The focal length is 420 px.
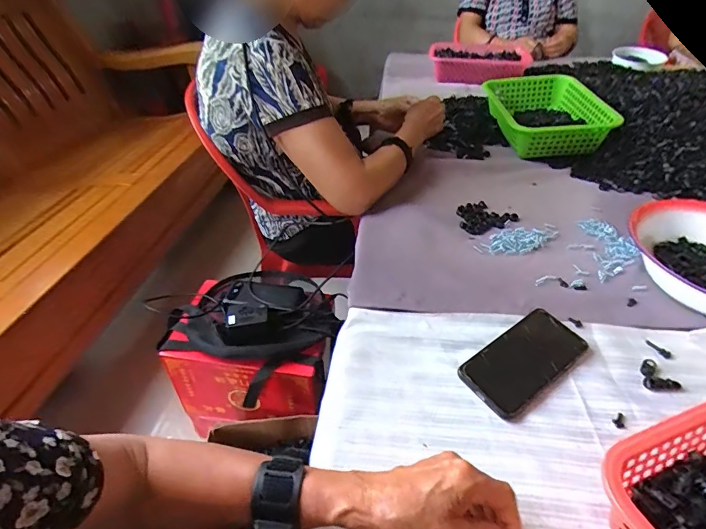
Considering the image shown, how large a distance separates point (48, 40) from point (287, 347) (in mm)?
1085

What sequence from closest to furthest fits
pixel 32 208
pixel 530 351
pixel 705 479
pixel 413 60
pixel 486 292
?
pixel 705 479
pixel 530 351
pixel 486 292
pixel 32 208
pixel 413 60

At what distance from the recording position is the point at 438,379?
0.472 m

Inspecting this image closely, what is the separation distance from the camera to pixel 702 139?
2.551ft

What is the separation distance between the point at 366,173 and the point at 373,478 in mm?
518

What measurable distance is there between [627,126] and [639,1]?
5.759 ft

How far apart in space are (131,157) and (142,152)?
0.036 m

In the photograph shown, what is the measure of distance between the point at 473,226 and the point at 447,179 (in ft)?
0.480

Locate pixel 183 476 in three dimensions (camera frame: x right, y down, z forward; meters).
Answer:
(-0.128, 0.161, 0.316)

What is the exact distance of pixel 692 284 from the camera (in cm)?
57.4

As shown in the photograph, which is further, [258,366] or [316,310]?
[316,310]

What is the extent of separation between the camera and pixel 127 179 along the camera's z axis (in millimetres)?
1092

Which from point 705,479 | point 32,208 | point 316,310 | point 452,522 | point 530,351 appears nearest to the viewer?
point 452,522

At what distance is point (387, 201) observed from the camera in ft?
2.557

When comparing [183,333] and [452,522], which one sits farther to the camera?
[183,333]

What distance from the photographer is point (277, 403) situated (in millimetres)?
793

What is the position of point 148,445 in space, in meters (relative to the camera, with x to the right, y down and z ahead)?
(-0.158, 0.140, 0.323)

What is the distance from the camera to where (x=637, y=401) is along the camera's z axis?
0.450 metres

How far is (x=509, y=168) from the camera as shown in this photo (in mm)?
838

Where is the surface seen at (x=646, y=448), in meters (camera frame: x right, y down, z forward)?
(0.239, 0.150, 0.340)

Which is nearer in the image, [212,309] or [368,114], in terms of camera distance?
[212,309]

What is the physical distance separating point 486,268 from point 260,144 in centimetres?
42.0

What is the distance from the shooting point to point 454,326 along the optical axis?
1.734 ft
